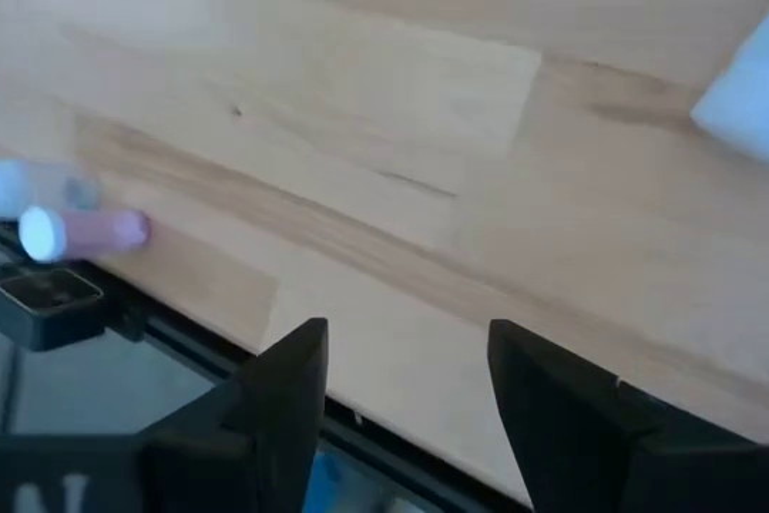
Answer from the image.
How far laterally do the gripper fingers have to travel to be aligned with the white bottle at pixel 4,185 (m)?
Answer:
0.209 meters left.
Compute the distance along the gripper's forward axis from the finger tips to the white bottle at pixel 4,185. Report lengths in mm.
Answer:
Around 151 millimeters.
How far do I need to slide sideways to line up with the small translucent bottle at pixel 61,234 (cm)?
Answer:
16.6 centimeters left.
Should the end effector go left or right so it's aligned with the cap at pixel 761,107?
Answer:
Right.
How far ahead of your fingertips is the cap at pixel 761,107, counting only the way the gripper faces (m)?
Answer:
Around 0.054 meters.
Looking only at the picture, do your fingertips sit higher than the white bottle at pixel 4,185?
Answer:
No.
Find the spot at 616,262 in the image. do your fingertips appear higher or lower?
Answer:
Lower.
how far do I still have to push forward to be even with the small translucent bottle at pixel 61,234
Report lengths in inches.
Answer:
Around 4.9 inches.
